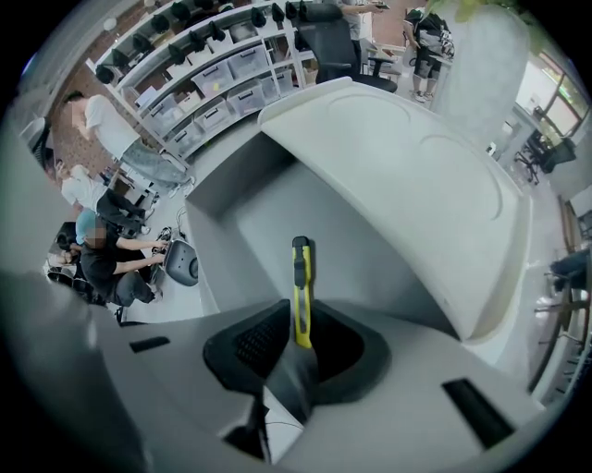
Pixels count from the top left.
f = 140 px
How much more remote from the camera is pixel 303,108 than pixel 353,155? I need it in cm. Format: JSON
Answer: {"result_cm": 3.2}
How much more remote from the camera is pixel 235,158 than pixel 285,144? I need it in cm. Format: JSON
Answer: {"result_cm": 3.1}
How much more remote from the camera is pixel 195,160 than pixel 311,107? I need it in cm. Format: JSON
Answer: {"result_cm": 140.6}
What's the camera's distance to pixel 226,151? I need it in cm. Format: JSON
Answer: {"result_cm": 141.8}
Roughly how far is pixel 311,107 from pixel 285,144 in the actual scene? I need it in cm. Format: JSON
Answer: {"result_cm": 6.0}
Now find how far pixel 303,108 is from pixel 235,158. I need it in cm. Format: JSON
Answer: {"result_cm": 9.1}
